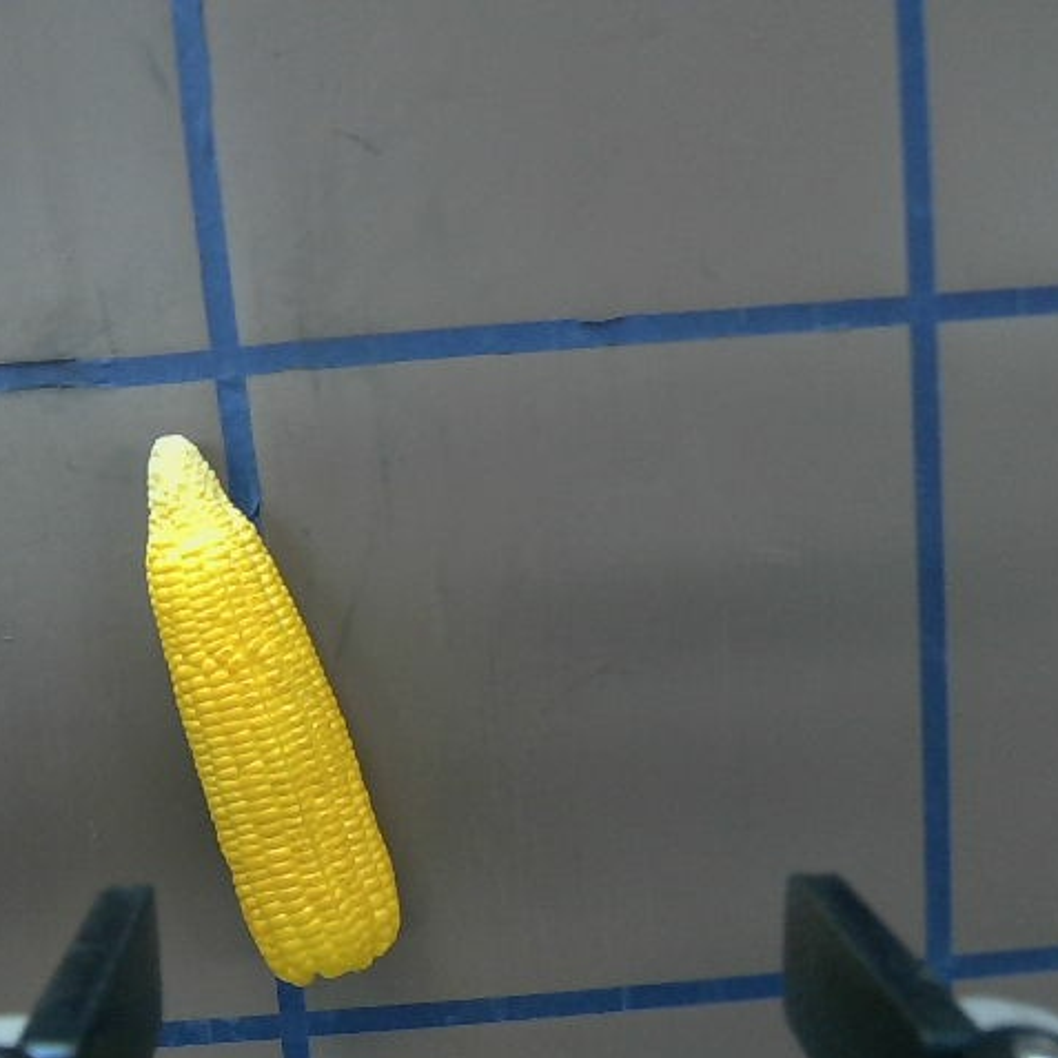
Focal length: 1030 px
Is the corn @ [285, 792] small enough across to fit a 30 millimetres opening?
no
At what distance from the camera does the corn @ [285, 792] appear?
Somewhere near 0.320 metres.
